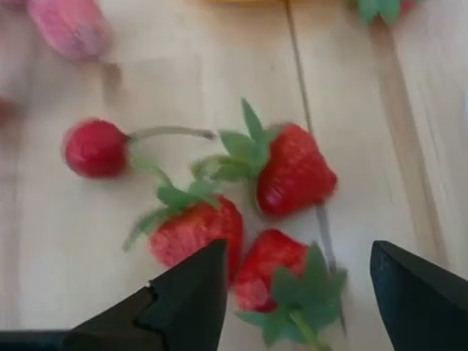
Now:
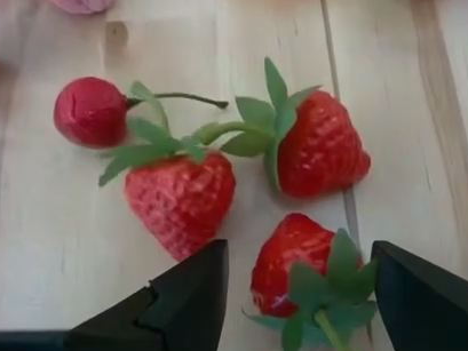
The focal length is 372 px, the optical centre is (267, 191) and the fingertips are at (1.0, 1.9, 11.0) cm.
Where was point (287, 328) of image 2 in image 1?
[268, 322]
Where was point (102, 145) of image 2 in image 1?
[106, 176]
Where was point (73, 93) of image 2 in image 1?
[81, 135]
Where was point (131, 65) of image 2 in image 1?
[126, 102]
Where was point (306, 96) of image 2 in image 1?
[278, 132]
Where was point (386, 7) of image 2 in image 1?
[349, 38]
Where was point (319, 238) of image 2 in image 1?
[294, 250]
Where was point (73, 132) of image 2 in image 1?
[82, 167]
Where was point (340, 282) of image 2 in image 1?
[312, 286]
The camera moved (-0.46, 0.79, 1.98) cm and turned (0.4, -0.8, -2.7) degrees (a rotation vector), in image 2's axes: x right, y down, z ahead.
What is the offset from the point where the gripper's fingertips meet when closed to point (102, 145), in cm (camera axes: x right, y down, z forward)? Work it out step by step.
Same point in image 1: (106, 176)
Lens distortion: small
With the camera's turn undone = (106, 176) rotated by (-0.4, 0.8, 2.7) degrees = (113, 171)
Parallax in y = 171 − 145 = 26 px
Pixels from centre = 171 − 191 = -20 px
Depth = (focal length × move down − pixels from centre × move ahead) / parallax = (372 × 0.79 − (-20) × 1.98) / 26 = (293.88 − (-39.6)) / 26 = 333.48 / 26 = 12.8 cm
Right of the camera = (x − centre x) × depth / focal length = (102 − 267) × 12.8 / 372 = -5.7 cm
Down from the camera = (y − centre y) × depth / focal length = (145 − 191) × 12.8 / 372 = -1.6 cm
Offset = (right, down, depth) − fingertips = (-5.7, -1.6, 12.8) − (1.0, 1.9, 11.0) = (-6.7, -3.5, 1.8) cm
Between the fingers? no
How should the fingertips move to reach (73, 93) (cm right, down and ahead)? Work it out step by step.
Same point in image 1: (81, 135)
Lens distortion: small
With the camera's turn undone = (81, 135) rotated by (-0.4, 0.8, 2.7) degrees = (90, 130)
Parallax in y = 130 − 93 = 37 px
Pixels from centre = 130 − 191 = -61 px
Depth = (focal length × move down − pixels from centre × move ahead) / parallax = (372 × 0.79 − (-61) × 1.98) / 37 = (293.88 − (-120.78)) / 37 = 414.66 / 37 = 11.2 cm
Right of the camera = (x − centre x) × depth / focal length = (73 − 267) × 11.2 / 372 = -5.8 cm
Down from the camera = (y − centre y) × depth / focal length = (93 − 191) × 11.2 / 372 = -3.0 cm
Offset = (right, down, depth) − fingertips = (-5.8, -3.0, 11.2) − (1.0, 1.9, 11.0) = (-6.8, -4.9, 0.2) cm
Between the fingers? no
